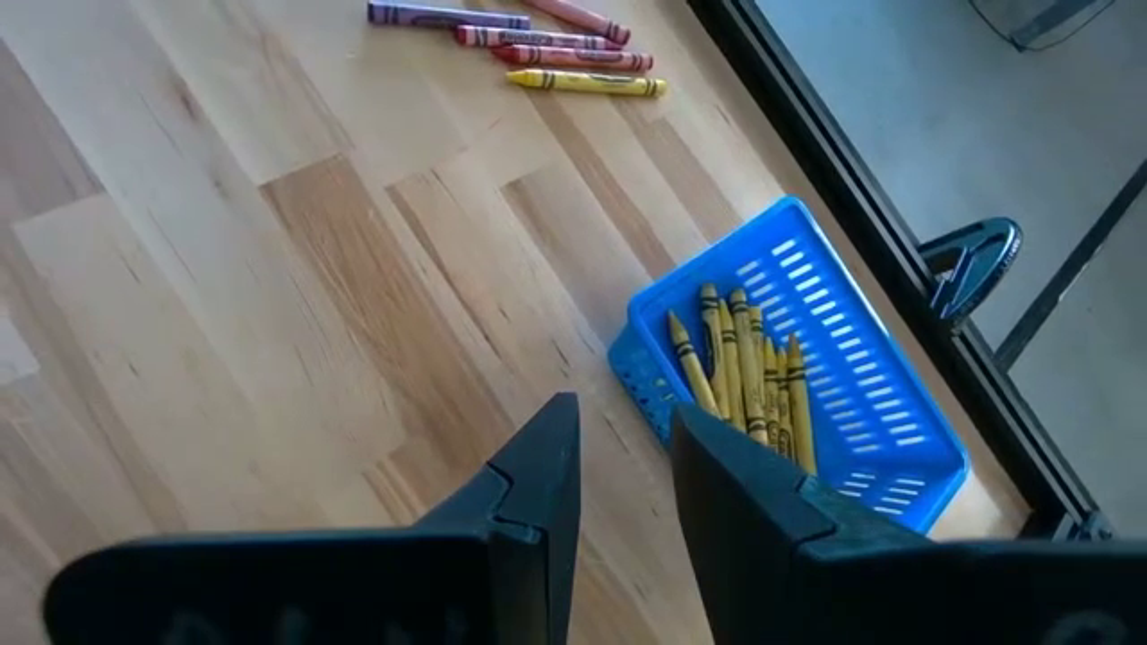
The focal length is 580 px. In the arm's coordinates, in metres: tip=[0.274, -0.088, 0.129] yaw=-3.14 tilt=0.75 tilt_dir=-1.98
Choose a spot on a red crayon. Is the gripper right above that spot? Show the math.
Red crayon: pixel (599, 27)
Spot straight below the gripper: (485, 468)
Error right in the picture: about 0.047 m
Error up in the picture: about 0.237 m
Picture right, in the arm's axes = (cos(yaw), sin(yaw)) = (cos(-3.14), sin(-3.14)) = (-1.000, -0.002)
Picture up, in the arm's axes = (-sin(yaw), cos(yaw)) = (0.002, -1.000)
Move = error right * picture right + error up * picture up = 0.047 * (-1.000, -0.002) + 0.237 * (0.002, -1.000) = (-0.047, -0.237) m
Target = tip + move = (0.274, -0.088) + (-0.047, -0.237) = (0.227, -0.325) m
Length of the move = sqrt((-0.047)^2 + (-0.237)^2) = 0.242 m
Lined up (within 0.02 m)? 0.242 >= 0.02, so no
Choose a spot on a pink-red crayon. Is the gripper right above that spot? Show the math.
Pink-red crayon: pixel (524, 54)
Spot straight below the gripper: (485, 468)
Error right in the picture: about 0.005 m
Error up in the picture: about 0.203 m
Picture right, in the arm's axes = (cos(yaw), sin(yaw)) = (cos(-3.14), sin(-3.14)) = (-1.000, -0.002)
Picture up, in the arm's axes = (-sin(yaw), cos(yaw)) = (0.002, -1.000)
Move = error right * picture right + error up * picture up = 0.005 * (-1.000, -0.002) + 0.203 * (0.002, -1.000) = (-0.005, -0.203) m
Target = tip + move = (0.274, -0.088) + (-0.005, -0.203) = (0.269, -0.291) m
Length of the move = sqrt((-0.005)^2 + (-0.203)^2) = 0.203 m
Lined up (within 0.02 m)? 0.203 >= 0.02, so no
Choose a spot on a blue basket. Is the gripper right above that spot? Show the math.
Blue basket: pixel (889, 450)
Spot straight below the gripper: (485, 468)
Error right in the picture: about 0.199 m
Error up in the picture: about 0.014 m
Picture right, in the arm's axes = (cos(yaw), sin(yaw)) = (cos(-3.14), sin(-3.14)) = (-1.000, -0.002)
Picture up, in the arm's axes = (-sin(yaw), cos(yaw)) = (0.002, -1.000)
Move = error right * picture right + error up * picture up = 0.199 * (-1.000, -0.002) + 0.014 * (0.002, -1.000) = (-0.199, -0.014) m
Target = tip + move = (0.274, -0.088) + (-0.199, -0.014) = (0.075, -0.102) m
Length of the move = sqrt((-0.199)^2 + (-0.014)^2) = 0.199 m
Lined up (within 0.02 m)? 0.199 >= 0.02, so no
